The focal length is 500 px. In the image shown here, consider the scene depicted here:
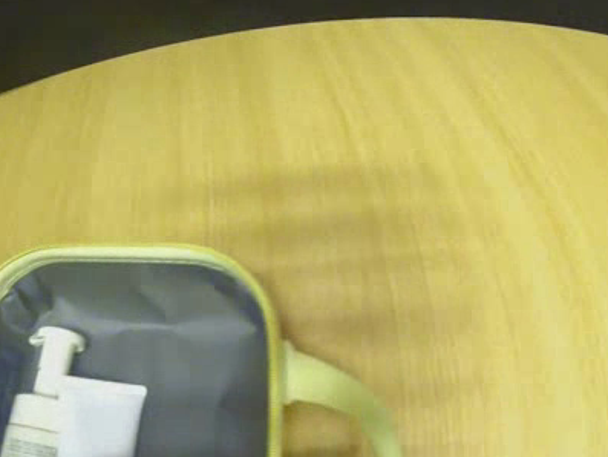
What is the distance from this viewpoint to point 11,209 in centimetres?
43.5

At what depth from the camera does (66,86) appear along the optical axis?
53.8 cm

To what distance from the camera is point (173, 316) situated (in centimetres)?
31.0

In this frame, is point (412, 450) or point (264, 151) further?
point (264, 151)

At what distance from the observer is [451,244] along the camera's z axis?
1.237 ft

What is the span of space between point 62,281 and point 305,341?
17.7 cm

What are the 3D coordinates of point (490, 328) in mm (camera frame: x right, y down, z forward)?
(140, 72, 335)

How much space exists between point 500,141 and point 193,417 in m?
0.38

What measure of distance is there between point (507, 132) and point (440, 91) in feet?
0.27

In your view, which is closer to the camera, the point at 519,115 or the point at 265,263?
the point at 265,263

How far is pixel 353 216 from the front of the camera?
39.6 cm

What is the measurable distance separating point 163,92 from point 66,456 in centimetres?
42.2

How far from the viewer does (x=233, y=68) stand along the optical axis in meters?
0.52

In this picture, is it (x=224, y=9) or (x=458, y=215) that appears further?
(x=224, y=9)

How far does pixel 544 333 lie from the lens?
33.2cm

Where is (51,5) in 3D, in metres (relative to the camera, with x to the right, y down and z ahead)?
(-0.225, -0.278, 0.413)

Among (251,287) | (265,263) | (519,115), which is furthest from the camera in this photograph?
(519,115)

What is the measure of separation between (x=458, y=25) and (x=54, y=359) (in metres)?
0.60

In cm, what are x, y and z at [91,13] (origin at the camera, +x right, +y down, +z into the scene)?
(-19.5, -27.2, 44.3)

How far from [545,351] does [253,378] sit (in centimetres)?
21.9

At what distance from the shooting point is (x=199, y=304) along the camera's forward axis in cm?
30.4

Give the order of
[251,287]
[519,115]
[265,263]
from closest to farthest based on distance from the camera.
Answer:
[251,287] → [265,263] → [519,115]

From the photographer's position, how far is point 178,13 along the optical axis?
47.9 centimetres
